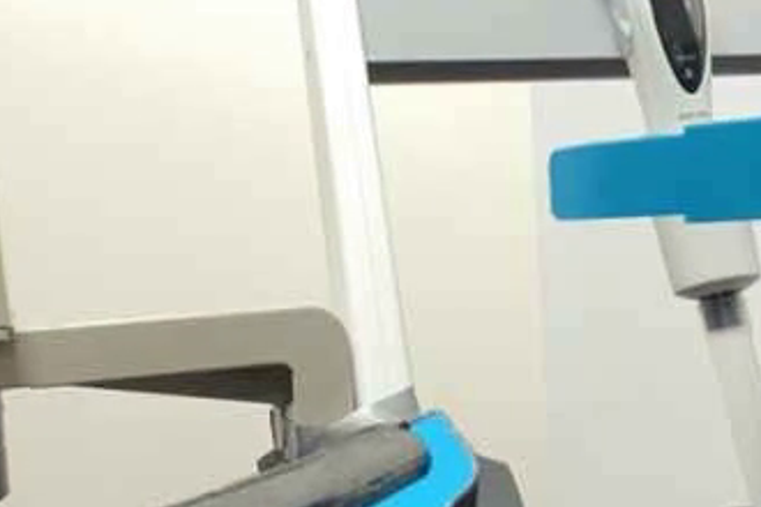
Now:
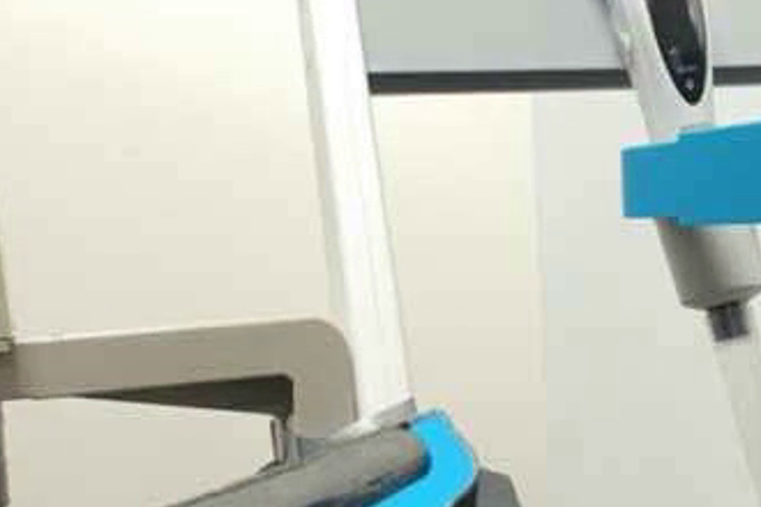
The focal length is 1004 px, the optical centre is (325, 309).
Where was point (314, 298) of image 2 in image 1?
[314, 289]
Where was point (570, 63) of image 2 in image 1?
[570, 52]
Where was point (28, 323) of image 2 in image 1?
[28, 314]
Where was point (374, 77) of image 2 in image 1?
[373, 66]
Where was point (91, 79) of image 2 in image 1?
[90, 71]
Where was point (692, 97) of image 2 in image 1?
[691, 87]
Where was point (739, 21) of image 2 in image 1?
[739, 10]
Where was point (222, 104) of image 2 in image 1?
[221, 96]
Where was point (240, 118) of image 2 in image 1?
[240, 110]
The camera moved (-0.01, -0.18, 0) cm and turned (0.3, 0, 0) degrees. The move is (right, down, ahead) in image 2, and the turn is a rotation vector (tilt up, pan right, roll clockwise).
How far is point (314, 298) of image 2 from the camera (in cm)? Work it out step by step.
Match in image 1: (314, 289)
Lens distortion: small
Without the rotation = (314, 289) rotated by (-0.3, 0, 0) degrees = (314, 294)
Parallax in y = 294 - 298 = -4 px, too small to triangulate
Estimated depth ≈ 110.6 cm
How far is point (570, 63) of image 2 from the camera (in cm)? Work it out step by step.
Match in image 1: (570, 52)
Lens distortion: small
Without the rotation = (570, 52) rotated by (-0.3, 0, 0) degrees = (570, 58)
Parallax in y = 58 - 63 = -5 px, too small to triangulate
Estimated depth ≈ 43.5 cm
